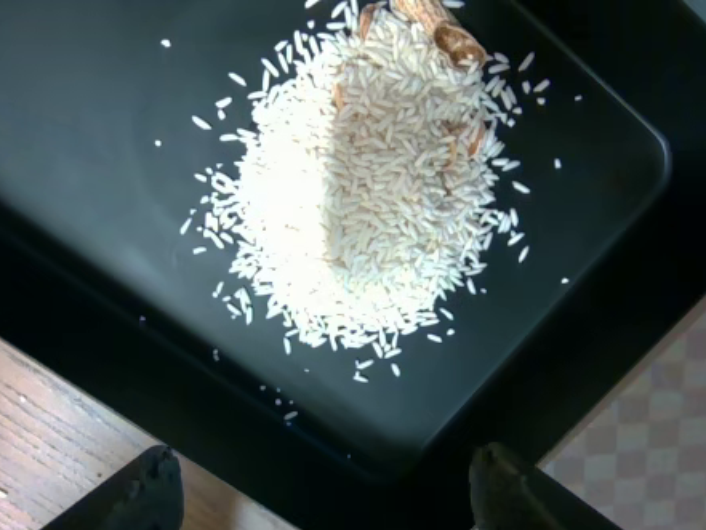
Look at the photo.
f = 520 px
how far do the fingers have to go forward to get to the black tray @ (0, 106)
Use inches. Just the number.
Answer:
4.5
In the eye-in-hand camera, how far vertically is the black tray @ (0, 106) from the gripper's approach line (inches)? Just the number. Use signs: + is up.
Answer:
2.0
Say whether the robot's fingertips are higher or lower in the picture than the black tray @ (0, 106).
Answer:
lower
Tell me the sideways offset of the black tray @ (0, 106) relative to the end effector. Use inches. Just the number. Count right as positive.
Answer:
-4.3
